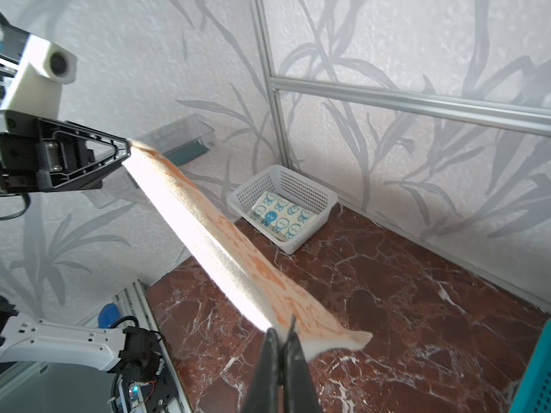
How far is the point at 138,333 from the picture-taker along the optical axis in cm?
55.3

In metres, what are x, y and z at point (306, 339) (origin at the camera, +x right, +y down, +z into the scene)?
(0.012, 0.049, 0.091)

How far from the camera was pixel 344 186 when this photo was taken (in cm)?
87.5

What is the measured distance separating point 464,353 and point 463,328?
53mm

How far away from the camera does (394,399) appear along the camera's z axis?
46.8 centimetres

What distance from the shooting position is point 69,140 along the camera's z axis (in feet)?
0.79

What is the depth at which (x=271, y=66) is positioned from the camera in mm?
830

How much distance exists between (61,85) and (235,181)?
0.70m

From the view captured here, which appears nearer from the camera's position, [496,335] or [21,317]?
[21,317]

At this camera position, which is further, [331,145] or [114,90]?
[331,145]

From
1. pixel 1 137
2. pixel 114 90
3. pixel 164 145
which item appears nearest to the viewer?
pixel 1 137

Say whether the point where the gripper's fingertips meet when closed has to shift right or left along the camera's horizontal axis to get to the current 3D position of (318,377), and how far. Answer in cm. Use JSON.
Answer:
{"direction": "right", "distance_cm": 9.7}

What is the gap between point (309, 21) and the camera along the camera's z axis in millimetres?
640

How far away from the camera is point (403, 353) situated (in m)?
0.52

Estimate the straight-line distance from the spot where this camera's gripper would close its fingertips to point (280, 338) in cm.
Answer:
1.0

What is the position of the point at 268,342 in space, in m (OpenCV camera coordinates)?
(-0.002, 0.045, 0.082)

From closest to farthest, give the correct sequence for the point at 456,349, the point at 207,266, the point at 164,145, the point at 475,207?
the point at 207,266
the point at 456,349
the point at 475,207
the point at 164,145

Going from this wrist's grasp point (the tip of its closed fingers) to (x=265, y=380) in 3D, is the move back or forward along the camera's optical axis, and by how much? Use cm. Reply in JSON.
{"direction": "back", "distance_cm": 2.8}

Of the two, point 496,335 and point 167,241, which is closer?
point 496,335

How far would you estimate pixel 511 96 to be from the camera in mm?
413

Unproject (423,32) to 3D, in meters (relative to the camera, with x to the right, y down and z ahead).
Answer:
(0.294, -0.325, 0.462)

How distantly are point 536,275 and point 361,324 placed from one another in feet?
1.36

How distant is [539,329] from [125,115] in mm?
1099

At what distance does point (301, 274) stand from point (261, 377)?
667 millimetres

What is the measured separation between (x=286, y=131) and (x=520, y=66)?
69.3 cm

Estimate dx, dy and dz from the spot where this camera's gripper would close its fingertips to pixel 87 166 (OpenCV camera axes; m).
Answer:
(-0.190, -0.089, 0.143)

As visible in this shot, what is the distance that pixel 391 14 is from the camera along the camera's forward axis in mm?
486
